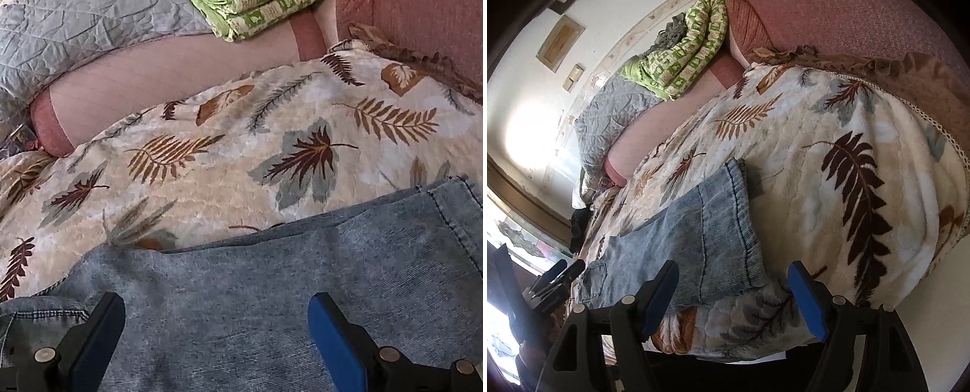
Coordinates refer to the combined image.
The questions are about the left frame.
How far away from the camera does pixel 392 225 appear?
239 mm

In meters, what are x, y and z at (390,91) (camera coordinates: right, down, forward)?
(0.279, -0.199, 0.467)

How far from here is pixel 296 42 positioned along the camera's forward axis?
2.151ft

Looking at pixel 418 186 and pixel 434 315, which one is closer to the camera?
pixel 434 315

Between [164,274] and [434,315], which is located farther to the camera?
[164,274]

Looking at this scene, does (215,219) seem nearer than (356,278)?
No

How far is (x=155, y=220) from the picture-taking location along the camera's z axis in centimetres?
35.1

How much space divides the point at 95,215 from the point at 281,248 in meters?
0.280

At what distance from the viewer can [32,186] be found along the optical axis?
0.531 meters

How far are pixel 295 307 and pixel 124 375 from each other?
0.152m

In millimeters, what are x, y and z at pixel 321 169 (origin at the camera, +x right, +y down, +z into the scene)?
(99, -34, 350)

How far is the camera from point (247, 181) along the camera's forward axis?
14.50 inches

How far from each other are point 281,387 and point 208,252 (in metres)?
0.142

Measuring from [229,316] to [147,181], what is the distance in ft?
0.866

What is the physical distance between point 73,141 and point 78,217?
1.102 feet

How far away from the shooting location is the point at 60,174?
527 millimetres

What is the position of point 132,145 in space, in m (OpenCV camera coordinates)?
(-0.205, -0.099, 0.520)

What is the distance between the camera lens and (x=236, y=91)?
1.939 ft

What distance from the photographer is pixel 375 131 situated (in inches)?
15.23

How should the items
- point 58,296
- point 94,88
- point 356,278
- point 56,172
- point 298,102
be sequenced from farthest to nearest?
1. point 94,88
2. point 56,172
3. point 298,102
4. point 58,296
5. point 356,278

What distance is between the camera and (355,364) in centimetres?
6.9

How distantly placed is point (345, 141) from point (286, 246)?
0.629 feet

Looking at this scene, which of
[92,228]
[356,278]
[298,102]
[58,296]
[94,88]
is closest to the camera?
[356,278]
